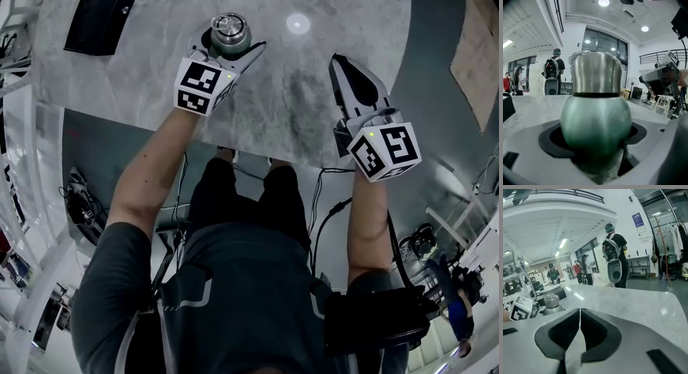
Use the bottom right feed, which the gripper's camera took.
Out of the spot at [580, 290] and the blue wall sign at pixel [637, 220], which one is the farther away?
the blue wall sign at pixel [637, 220]
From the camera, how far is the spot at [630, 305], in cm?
30.8cm
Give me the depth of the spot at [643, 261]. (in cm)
220.4cm
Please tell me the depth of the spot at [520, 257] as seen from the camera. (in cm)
106.2cm
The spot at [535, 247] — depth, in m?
2.738m
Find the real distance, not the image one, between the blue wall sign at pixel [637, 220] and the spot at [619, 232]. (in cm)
79.9cm
